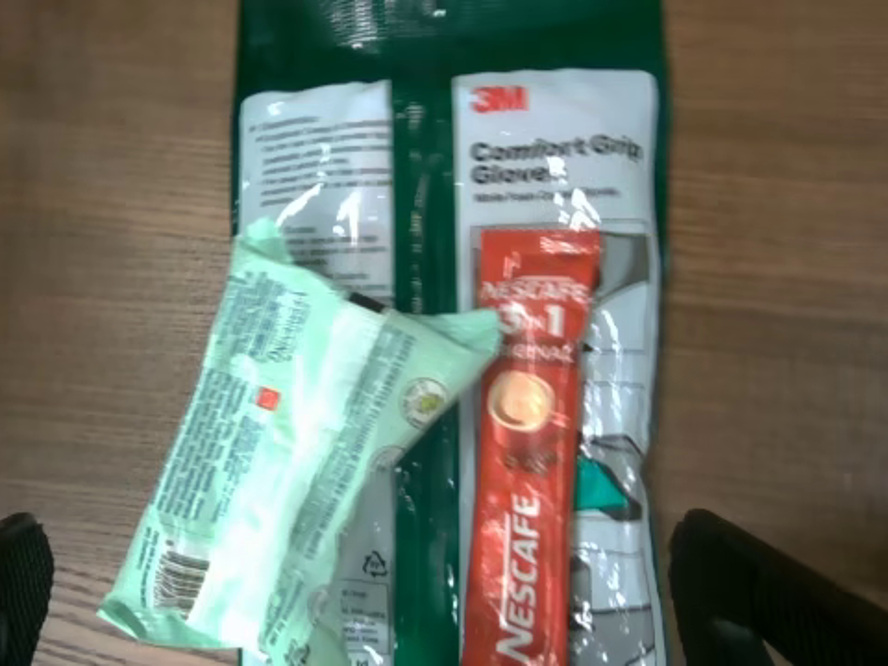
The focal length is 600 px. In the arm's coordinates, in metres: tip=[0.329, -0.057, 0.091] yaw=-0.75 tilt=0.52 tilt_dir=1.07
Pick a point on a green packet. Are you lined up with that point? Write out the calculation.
Green packet: pixel (335, 372)
Going straight down, the gripper lands at: (403, 458)
Gap right in the picture ≈ -0.015 m
Gap up in the picture ≈ 0.026 m
Picture right, in the arm's axes = (cos(yaw), sin(yaw)) = (cos(-0.75), sin(-0.75)) = (0.732, -0.682)
Picture up, in the arm's axes = (-sin(yaw), cos(yaw)) = (0.682, 0.732)
Move = gap right · picture right + gap up · picture up = -0.015 · (0.732, -0.682) + 0.026 · (0.682, 0.732) = (0.007, 0.029) m
Goal = tip + move = (0.329, -0.057) + (0.007, 0.029) = (0.336, -0.028) m
Distance to move = √(0.007² + 0.029²) = 0.030 m
Lined up (within 0.02 m)? 0.030 ≥ 0.02, so no
